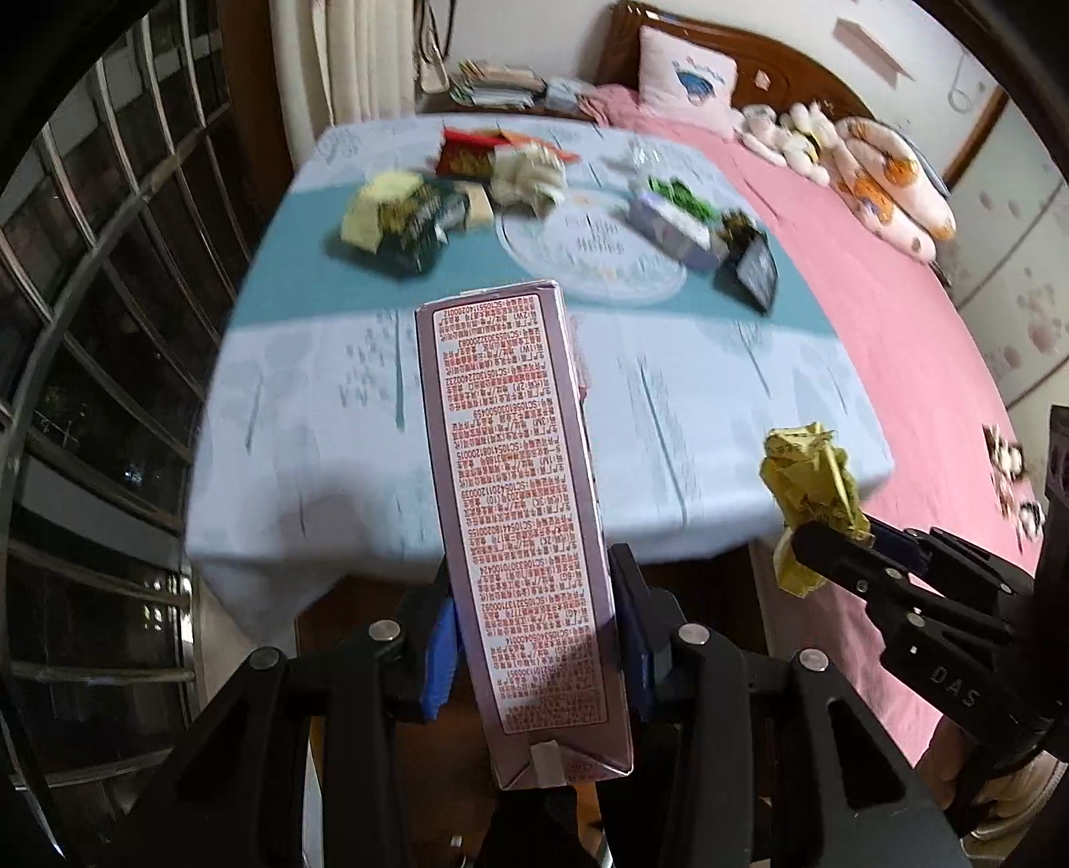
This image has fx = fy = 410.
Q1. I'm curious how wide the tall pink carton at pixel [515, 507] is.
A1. 35 millimetres

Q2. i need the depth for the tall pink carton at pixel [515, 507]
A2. 91 millimetres

